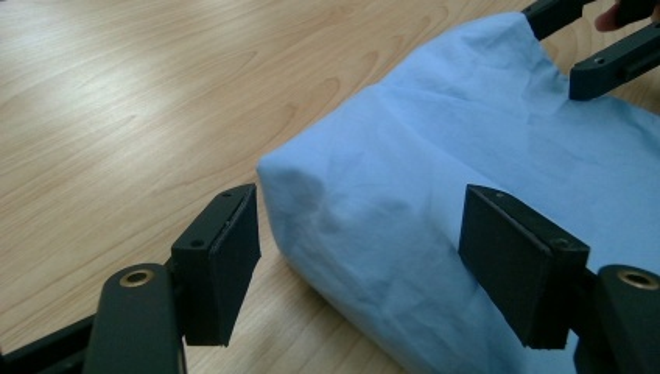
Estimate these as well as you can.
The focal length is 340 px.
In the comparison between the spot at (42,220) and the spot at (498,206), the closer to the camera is the spot at (498,206).
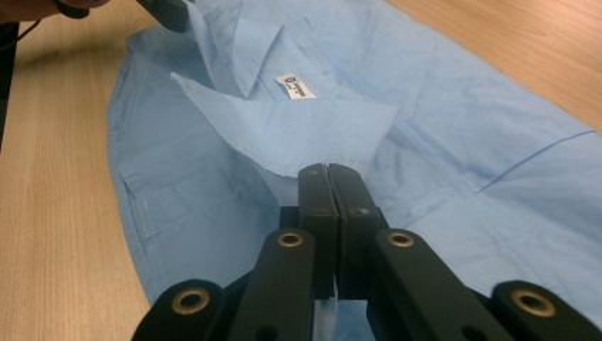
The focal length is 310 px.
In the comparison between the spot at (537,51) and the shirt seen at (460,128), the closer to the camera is the shirt seen at (460,128).
